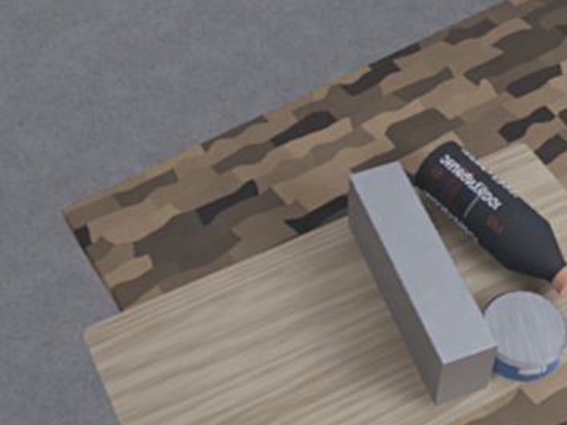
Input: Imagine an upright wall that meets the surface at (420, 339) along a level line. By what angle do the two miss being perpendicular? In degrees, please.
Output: Approx. 89°.
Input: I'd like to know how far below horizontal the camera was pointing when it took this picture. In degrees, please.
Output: Approx. 53°.
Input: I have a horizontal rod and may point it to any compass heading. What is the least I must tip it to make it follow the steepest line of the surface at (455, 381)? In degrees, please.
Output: Approx. 90°.
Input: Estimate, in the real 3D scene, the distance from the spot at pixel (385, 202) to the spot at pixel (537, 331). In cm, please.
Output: Approx. 19 cm.
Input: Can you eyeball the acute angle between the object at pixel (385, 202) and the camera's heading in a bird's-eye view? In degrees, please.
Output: Approx. 15°.
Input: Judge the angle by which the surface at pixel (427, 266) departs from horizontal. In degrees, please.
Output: Approx. 0°.
